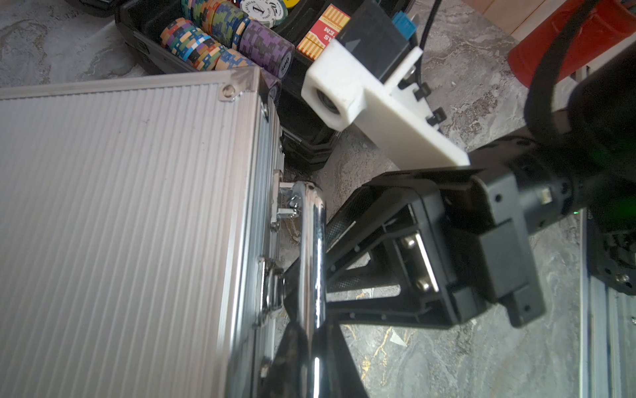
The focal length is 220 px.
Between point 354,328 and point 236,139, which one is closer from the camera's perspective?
point 236,139

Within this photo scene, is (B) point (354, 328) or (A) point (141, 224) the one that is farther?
(B) point (354, 328)

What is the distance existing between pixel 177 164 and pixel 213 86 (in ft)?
0.125

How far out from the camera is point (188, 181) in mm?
96

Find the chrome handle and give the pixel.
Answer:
[313, 241]

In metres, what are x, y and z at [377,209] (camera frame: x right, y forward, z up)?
(0.033, 0.113, -0.003)

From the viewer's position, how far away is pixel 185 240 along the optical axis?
9.1 centimetres

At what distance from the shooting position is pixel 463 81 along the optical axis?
35.1 cm

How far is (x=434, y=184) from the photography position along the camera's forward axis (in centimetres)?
10.3

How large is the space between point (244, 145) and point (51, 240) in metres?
0.090

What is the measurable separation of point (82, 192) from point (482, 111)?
0.454 m

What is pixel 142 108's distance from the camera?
0.345 ft

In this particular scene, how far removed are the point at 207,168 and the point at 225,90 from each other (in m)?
0.035

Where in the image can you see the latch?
(271,289)

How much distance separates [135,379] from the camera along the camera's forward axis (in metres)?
0.078

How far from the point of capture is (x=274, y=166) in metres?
0.123

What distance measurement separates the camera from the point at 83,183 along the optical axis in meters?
0.099

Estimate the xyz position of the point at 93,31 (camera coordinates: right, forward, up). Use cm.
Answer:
(-22.9, 23.3, 16.8)
